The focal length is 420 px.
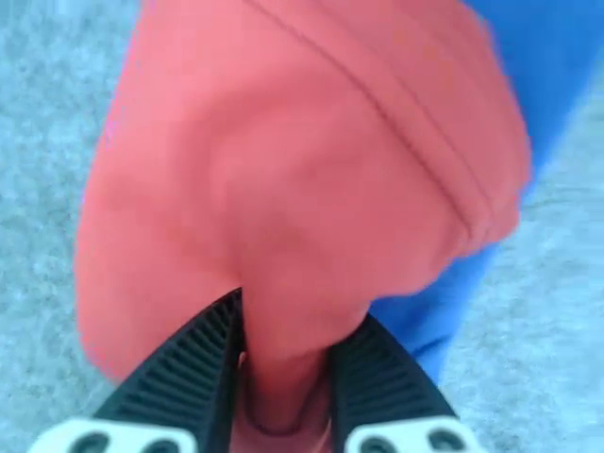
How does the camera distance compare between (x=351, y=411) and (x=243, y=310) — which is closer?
(x=351, y=411)

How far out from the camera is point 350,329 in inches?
4.22

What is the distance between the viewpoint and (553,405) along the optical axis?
0.22 metres

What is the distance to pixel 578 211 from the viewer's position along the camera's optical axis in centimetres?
18.2

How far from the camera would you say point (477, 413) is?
21.8cm

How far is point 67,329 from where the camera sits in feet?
0.62

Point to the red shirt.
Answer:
(283,170)

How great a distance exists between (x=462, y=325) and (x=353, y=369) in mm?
121

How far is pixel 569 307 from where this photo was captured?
198 millimetres

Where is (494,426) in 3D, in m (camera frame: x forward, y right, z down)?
(0.221, 0.095, 0.103)

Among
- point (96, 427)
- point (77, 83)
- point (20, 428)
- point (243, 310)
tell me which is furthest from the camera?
point (20, 428)

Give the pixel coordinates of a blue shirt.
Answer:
[547,85]

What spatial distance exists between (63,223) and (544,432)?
0.831ft

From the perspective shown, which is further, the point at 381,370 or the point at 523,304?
the point at 523,304

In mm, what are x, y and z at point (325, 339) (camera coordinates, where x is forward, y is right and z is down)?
(104, 3, 27)

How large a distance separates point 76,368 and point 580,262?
0.23m

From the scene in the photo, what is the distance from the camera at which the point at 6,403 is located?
7.88 inches

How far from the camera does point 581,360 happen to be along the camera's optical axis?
0.688 feet
